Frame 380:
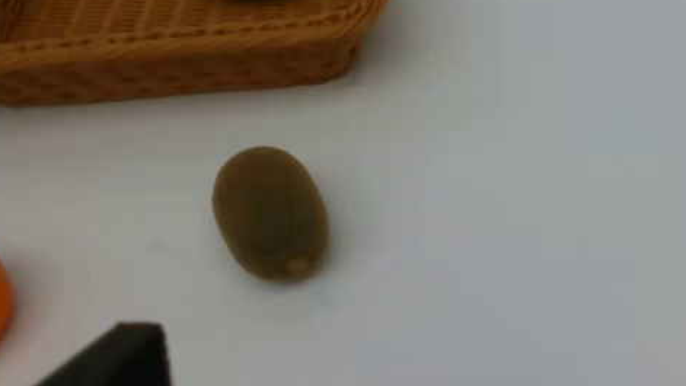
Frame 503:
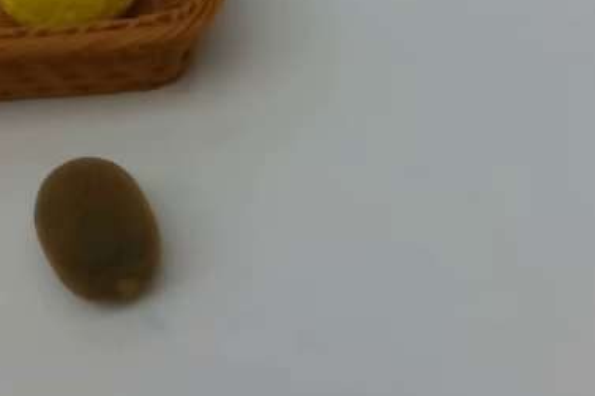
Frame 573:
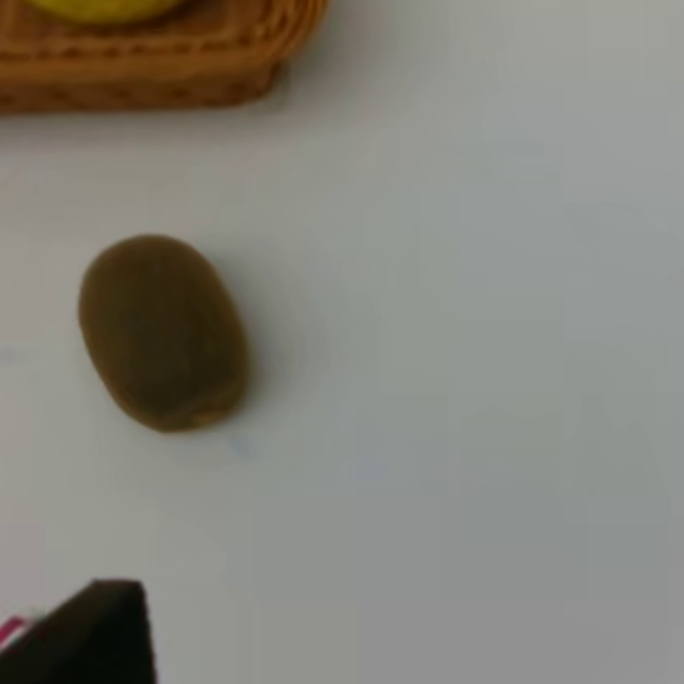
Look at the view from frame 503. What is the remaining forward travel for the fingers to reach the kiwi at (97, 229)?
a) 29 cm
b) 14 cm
a)
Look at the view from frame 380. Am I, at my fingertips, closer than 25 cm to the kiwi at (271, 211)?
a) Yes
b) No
b)
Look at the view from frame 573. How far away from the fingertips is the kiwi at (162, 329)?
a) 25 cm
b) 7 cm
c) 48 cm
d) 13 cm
a)
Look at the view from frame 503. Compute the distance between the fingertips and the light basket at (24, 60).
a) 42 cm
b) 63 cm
a)
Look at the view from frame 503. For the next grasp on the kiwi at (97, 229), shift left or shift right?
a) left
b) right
a)
